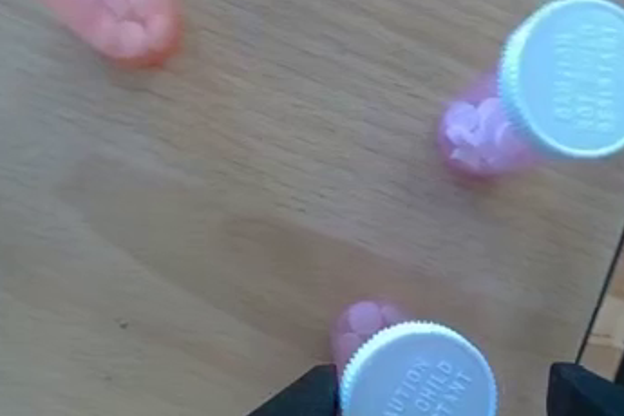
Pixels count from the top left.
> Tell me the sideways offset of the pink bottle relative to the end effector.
left by 0.8 cm
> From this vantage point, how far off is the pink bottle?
about 9.6 cm
